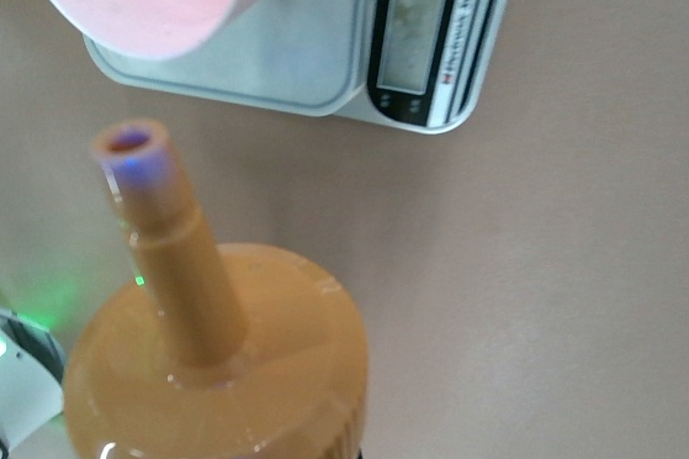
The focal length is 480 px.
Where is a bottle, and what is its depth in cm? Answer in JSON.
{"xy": [215, 383], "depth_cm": 8.2}
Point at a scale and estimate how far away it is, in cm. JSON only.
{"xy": [396, 62], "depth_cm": 21.4}
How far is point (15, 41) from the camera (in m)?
0.306
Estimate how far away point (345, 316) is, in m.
0.091
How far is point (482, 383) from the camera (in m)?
0.347
